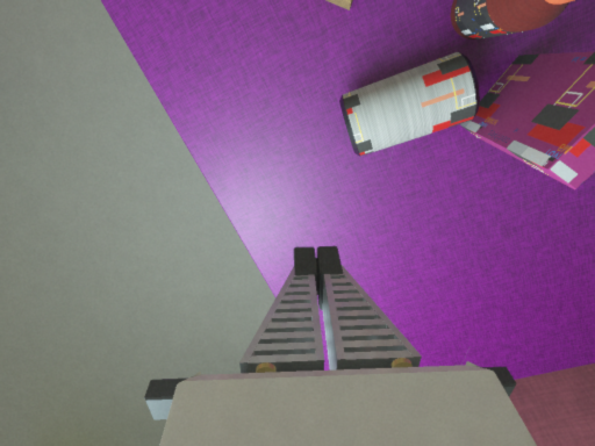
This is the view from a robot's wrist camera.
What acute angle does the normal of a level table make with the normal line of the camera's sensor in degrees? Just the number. 26
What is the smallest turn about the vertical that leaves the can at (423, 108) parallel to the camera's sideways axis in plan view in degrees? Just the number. 20
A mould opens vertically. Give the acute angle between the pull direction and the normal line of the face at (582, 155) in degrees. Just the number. 0
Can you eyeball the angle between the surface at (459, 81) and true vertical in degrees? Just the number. 71
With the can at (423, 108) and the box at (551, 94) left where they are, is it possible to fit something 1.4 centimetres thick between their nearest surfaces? no
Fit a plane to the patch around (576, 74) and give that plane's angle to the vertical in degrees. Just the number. 0
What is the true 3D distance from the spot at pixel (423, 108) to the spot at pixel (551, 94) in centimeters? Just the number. 9.5
